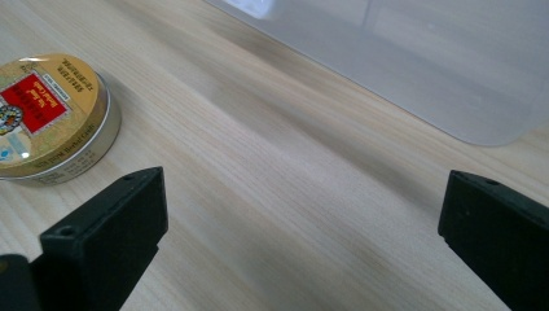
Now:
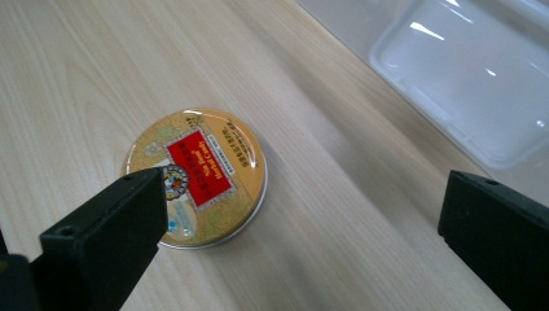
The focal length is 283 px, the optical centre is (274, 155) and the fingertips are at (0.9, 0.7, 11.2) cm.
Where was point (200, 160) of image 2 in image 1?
[35, 96]
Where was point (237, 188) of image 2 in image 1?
[72, 110]
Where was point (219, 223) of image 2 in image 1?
[54, 141]
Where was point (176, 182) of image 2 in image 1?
[10, 118]
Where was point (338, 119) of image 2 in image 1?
[186, 51]
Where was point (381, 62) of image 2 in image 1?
out of view
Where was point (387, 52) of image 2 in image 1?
out of view
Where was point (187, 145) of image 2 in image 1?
[21, 87]
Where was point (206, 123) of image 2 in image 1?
[41, 66]
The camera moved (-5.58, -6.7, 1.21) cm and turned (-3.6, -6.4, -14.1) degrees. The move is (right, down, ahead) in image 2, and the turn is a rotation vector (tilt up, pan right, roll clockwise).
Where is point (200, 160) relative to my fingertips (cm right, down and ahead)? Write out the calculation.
Same point in image 1: (35, 96)
Lens distortion: small
Without the rotation = (35, 96) rotated by (3.6, 6.4, 14.1) degrees = (102, 33)
Shift in y = 33 - 160 = -127 px
Pixels from centre = 33 - 155 = -122 px
Depth = (focal length · move down - pixels from centre · move ahead) / shift = (283 · (-6.7) - (-122) · 1.21) / (-127) = (-1896.1 - (-147.62)) / (-127) = -1748.48 / (-127) = 13.8 cm
Right of the camera = (x - centre x) · depth / focal length = (200 - 274) · 13.8 / 283 = -3.6 cm
Down from the camera = (y - centre y) · depth / focal length = (160 - 155) · 13.8 / 283 = 0.2 cm
Offset = (right, down, depth) - fingertips = (-3.6, 0.2, 13.8) - (0.9, 0.7, 11.2) = (-4.5, -0.5, 2.6) cm
Between the fingers? no
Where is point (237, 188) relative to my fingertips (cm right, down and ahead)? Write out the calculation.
Same point in image 1: (72, 110)
Lens distortion: small
Without the rotation = (72, 110) rotated by (3.6, 6.4, 14.1) degrees = (131, 53)
Shift in y = 53 - 188 = -135 px
Pixels from centre = 53 - 155 = -102 px
Depth = (focal length · move down - pixels from centre · move ahead) / shift = (283 · (-6.7) - (-102) · 1.21) / (-135) = (-1896.1 - (-123.42)) / (-135) = -1772.68 / (-135) = 13.1 cm
Right of the camera = (x - centre x) · depth / focal length = (237 - 274) · 13.1 / 283 = -1.7 cm
Down from the camera = (y - centre y) · depth / focal length = (188 - 155) · 13.1 / 283 = 1.5 cm
Offset = (right, down, depth) - fingertips = (-1.7, 1.5, 13.1) - (0.9, 0.7, 11.2) = (-2.6, 0.8, 1.9) cm
Between the fingers? no
